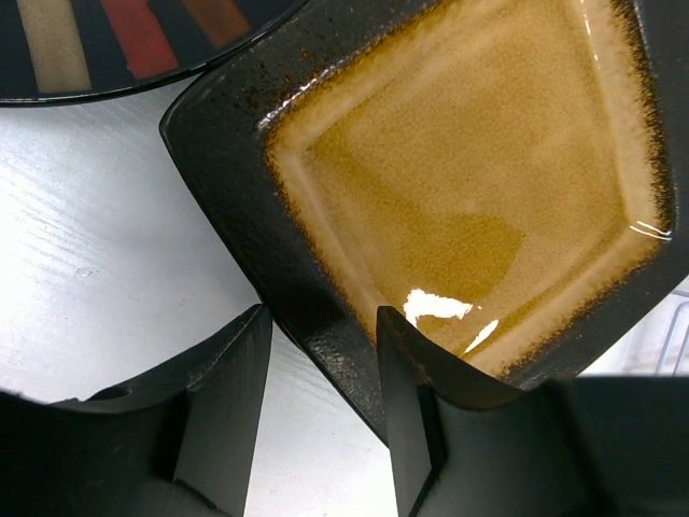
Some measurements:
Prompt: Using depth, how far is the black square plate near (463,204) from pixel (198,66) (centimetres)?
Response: 11.2

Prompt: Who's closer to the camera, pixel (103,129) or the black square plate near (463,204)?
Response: pixel (103,129)

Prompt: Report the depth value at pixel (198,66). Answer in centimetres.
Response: 11.3

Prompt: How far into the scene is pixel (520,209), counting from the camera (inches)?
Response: 7.3

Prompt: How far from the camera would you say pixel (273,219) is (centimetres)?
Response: 13.6

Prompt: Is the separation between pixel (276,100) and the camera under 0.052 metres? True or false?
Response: False.

